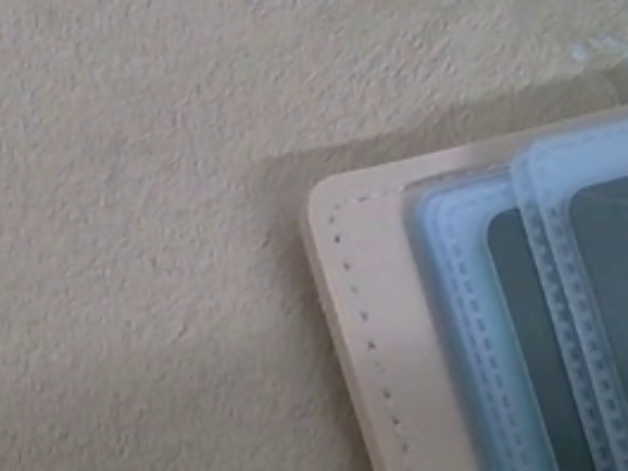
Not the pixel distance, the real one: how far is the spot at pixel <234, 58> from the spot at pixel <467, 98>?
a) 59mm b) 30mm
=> b
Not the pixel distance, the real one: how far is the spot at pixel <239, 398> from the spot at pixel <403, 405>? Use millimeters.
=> 19mm.
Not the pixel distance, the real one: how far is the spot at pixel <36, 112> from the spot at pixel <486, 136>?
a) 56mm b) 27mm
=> a
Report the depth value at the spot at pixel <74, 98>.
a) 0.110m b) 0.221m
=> a
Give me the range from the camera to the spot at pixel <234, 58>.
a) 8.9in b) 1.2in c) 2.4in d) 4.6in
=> d
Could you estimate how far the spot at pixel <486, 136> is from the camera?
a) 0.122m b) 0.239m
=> a
